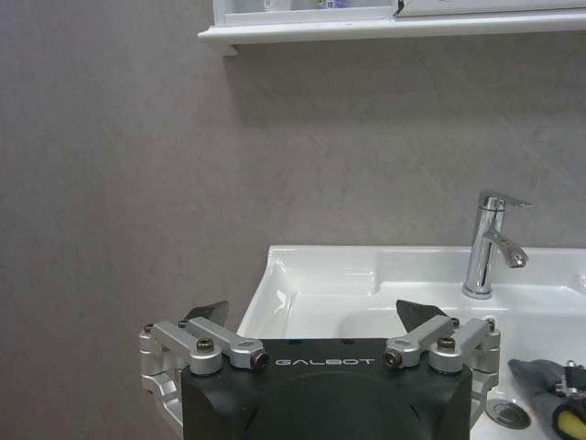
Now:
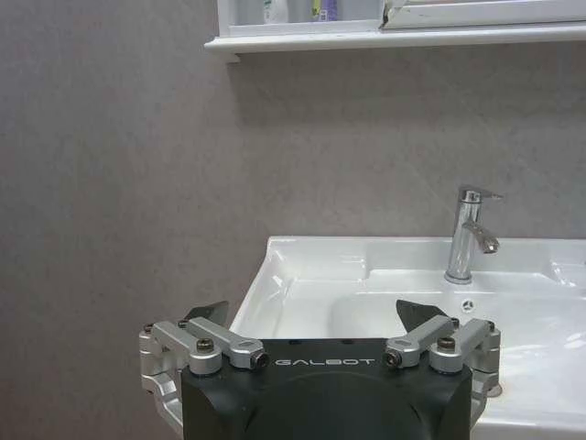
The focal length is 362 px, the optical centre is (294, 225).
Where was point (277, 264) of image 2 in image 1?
[279, 276]
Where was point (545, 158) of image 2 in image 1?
[573, 160]
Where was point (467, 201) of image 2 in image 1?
[489, 208]
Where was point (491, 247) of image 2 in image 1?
[519, 262]
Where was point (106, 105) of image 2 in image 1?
[93, 103]
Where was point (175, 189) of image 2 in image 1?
[168, 193]
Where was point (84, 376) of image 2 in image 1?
[73, 391]
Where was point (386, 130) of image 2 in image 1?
[398, 130]
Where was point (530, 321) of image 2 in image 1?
[558, 341]
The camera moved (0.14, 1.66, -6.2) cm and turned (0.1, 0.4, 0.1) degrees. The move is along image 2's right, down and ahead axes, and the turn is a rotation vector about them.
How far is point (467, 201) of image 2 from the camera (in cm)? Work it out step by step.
In image 1: (489, 208)
Lens distortion: small
With the camera's turn undone = (489, 208) rotated by (-0.1, -0.4, -0.1) degrees = (486, 208)
Shift in x = 486 − 467 = 19 px
Pixels from centre = 486 − 294 = 192 px
Depth = (focal length × move right − pixels from centre × move ahead) / shift = (362 × 0.14 − 192 × (-6.2)) / 19 = (50.68 − (-1190.4)) / 19 = 1241.08 / 19 = 65.3 cm
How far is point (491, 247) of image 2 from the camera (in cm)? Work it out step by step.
In image 1: (519, 262)
Lens distortion: small
With the camera's turn undone = (519, 262) rotated by (-0.1, -0.4, -0.1) degrees = (516, 262)
Shift in x = 516 − 491 = 25 px
Pixels from centre = 516 − 294 = 222 px
Depth = (focal length × move right − pixels from centre × move ahead) / shift = (362 × 0.14 − 222 × (-6.2)) / 25 = (50.68 − (-1376.4)) / 25 = 1427.08 / 25 = 57.1 cm
